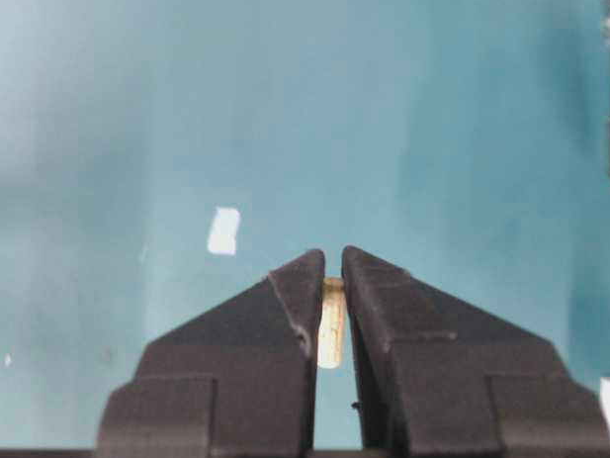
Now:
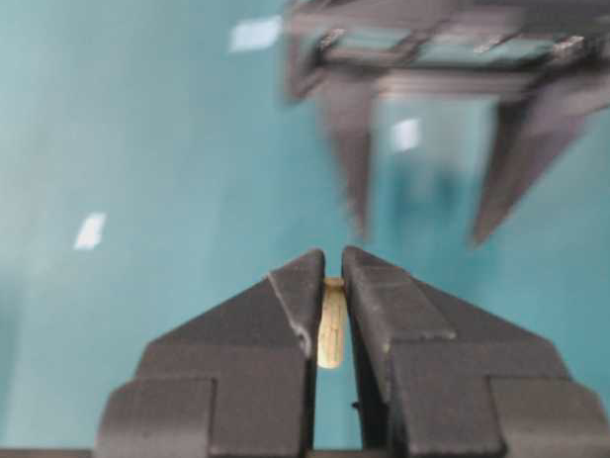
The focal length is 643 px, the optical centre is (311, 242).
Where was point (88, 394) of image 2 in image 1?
hidden
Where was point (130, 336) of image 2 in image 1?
hidden
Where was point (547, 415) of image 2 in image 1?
on the gripper
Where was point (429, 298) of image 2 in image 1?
on the gripper
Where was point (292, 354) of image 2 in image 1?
on the gripper
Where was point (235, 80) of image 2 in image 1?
out of view
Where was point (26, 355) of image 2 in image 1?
hidden
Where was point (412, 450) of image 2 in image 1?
on the gripper
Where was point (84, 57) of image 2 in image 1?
out of view
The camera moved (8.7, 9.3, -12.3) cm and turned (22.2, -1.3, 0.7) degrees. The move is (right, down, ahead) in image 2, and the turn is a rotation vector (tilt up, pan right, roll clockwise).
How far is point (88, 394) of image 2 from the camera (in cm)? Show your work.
Same point in image 1: hidden, so can't triangulate
Estimated depth ≈ 32.8 cm
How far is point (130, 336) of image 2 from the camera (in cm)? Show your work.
Same point in image 1: hidden, so can't triangulate
Estimated depth ≈ 33.8 cm
